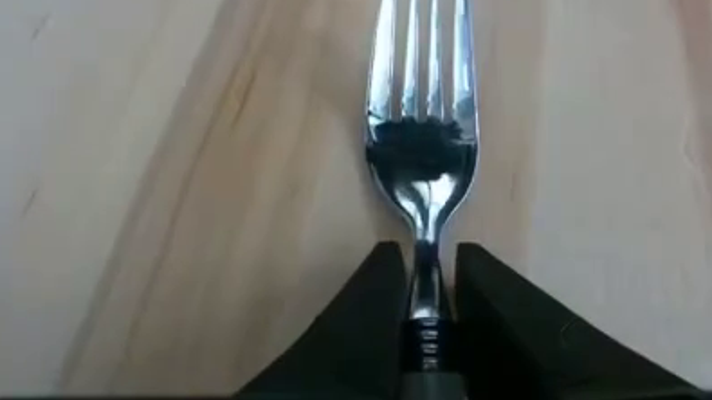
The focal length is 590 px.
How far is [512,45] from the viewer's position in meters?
0.102

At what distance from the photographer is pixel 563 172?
9.3 centimetres

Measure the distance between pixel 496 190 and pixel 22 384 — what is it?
0.235ft

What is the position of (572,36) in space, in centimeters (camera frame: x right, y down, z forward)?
(3.9, -3.0, 10.3)

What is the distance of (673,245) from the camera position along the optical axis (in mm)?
88

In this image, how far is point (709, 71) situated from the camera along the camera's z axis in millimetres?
101

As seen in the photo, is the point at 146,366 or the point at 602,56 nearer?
the point at 146,366

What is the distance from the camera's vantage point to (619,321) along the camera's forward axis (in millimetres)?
83

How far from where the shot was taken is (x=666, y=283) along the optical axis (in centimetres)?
8.6

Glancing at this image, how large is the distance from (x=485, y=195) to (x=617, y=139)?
0.083ft

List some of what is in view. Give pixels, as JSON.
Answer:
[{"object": "white-handled fork", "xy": [424, 127]}]

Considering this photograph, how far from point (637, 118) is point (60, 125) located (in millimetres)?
95

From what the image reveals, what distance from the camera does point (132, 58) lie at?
0.325ft

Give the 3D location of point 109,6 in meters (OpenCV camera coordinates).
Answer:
(-0.043, -0.034, 0.103)

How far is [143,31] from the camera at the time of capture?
0.101 meters
